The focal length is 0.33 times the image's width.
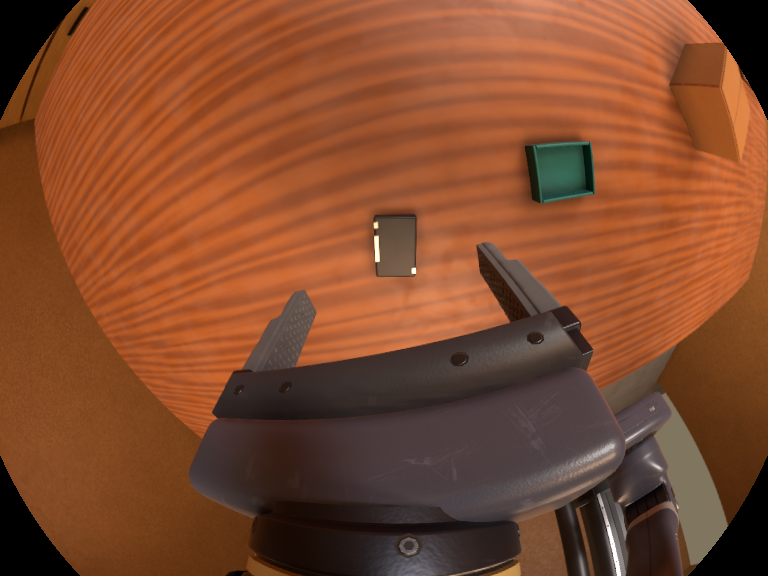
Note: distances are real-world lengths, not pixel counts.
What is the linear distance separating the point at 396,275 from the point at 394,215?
5.3 cm

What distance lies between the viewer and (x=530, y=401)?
0.136 ft

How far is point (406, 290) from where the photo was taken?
24.0cm

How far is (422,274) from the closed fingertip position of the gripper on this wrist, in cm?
8.2

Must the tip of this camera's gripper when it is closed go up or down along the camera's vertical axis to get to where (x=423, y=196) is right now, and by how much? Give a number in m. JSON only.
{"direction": "up", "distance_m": 0.070}

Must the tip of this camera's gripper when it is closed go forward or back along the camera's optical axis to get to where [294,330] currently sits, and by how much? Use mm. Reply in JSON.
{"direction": "back", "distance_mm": 21}

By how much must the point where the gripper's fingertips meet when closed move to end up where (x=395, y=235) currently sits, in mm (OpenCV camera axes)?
(5, -38, 47)

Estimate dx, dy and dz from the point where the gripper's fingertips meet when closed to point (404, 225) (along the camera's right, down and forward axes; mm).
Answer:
(12, -46, 42)

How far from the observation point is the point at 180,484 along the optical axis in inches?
45.82

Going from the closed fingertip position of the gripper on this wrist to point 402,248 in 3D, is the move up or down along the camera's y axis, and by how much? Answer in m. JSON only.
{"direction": "up", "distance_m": 0.029}

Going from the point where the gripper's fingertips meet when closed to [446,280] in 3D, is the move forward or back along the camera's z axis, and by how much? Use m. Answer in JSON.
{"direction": "forward", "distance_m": 0.078}

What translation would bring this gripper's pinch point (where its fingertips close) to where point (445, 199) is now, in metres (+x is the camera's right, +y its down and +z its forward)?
(0.047, -0.069, 0.040)

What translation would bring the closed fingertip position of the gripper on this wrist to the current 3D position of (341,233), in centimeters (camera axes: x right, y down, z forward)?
(-4.1, -4.3, 5.7)

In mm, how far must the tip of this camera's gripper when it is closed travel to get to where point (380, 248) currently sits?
61

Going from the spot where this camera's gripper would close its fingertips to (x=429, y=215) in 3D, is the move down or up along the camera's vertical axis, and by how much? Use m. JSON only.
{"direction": "up", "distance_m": 0.056}

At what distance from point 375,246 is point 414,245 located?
3.2 cm

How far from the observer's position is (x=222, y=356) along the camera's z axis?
0.305 m

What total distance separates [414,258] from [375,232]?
4.0cm

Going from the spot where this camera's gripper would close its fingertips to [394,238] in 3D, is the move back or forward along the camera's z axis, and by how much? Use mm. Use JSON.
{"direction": "forward", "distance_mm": 48}

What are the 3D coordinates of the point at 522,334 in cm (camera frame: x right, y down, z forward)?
(3.6, 1.2, 5.8)
